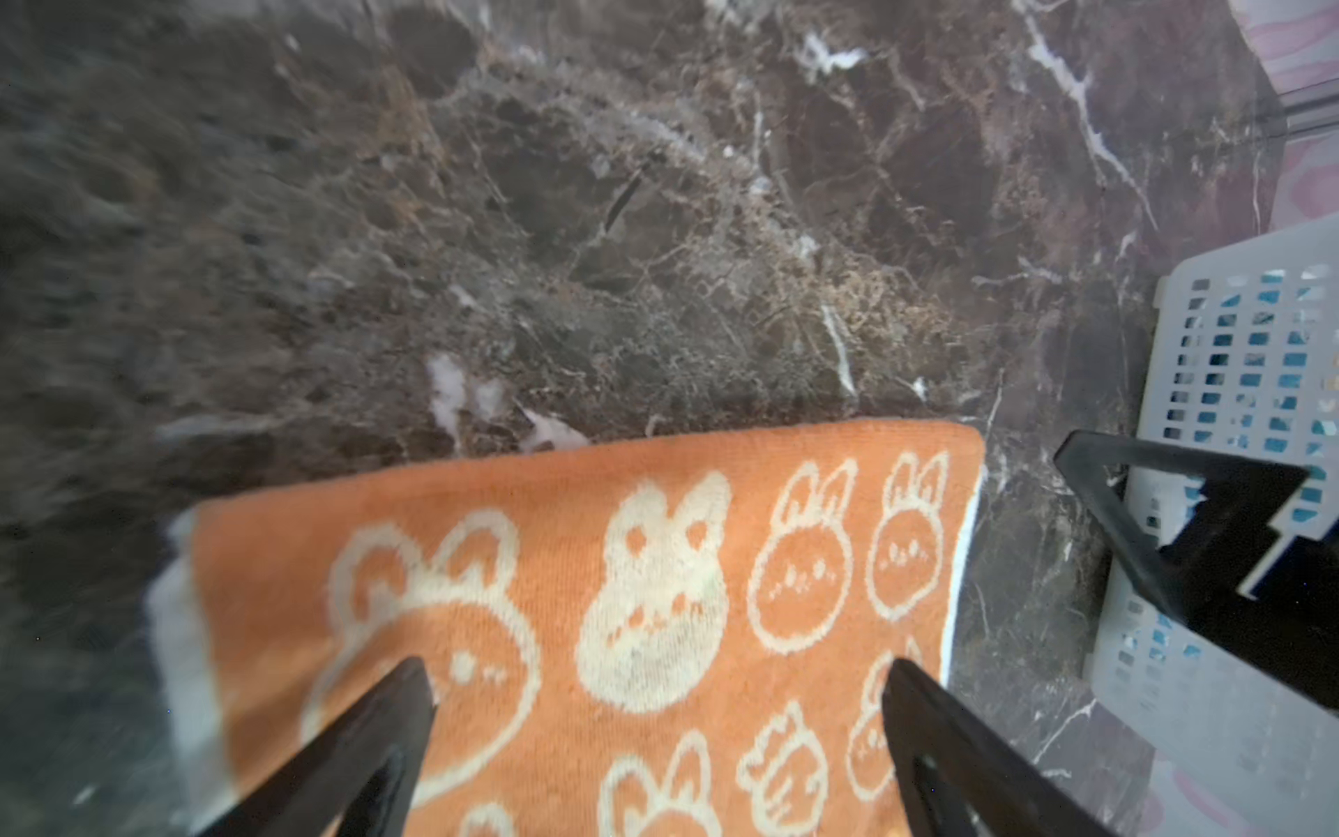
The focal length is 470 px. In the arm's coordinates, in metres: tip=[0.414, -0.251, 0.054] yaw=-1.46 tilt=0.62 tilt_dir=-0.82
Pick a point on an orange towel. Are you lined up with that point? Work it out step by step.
Orange towel: pixel (657, 608)
Spot straight below the gripper: (584, 614)
Error right in the image ~ 0.023 m
Error up in the image ~ -0.005 m
Image right, in the arm's axes = (cos(yaw), sin(yaw)) = (cos(-1.46), sin(-1.46)) = (0.111, -0.994)
Image up, in the arm's axes = (-sin(yaw), cos(yaw)) = (0.994, 0.111)
Move = error right * image right + error up * image up = 0.023 * (0.111, -0.994) + (-0.005) * (0.994, 0.111) = (-0.002, -0.023) m
Target = tip + move = (0.414, -0.251) + (-0.002, -0.023) = (0.412, -0.274) m
Length of the move = sqrt((-0.002)**2 + (-0.023)**2) = 0.023 m
Lined up (within 0.02 m)? 0.023 >= 0.02, so no
